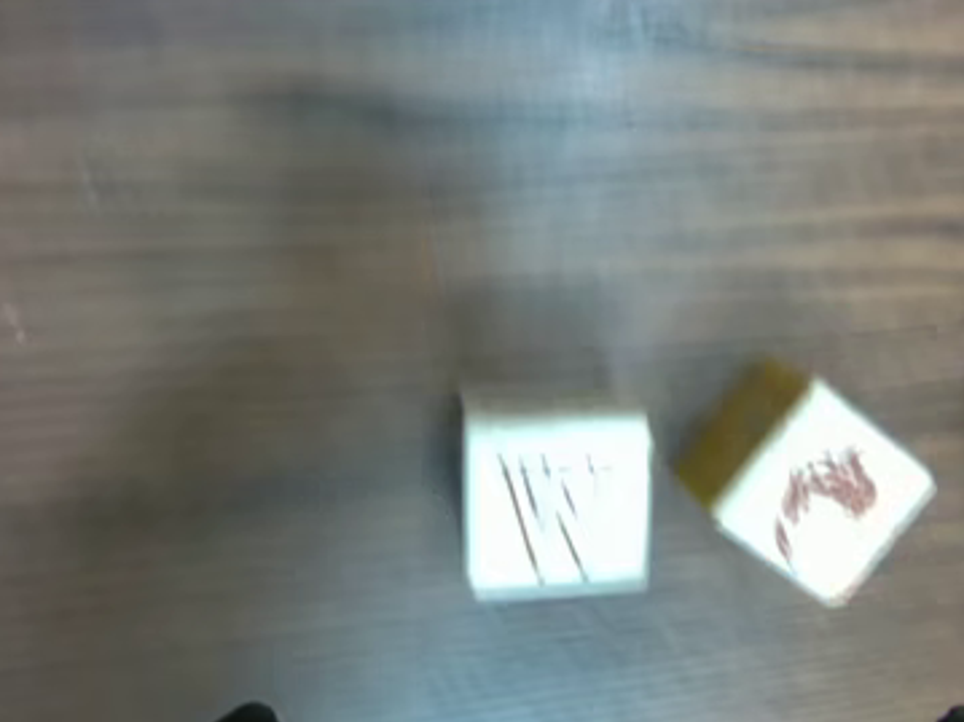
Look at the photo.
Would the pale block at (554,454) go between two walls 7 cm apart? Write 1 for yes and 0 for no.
1
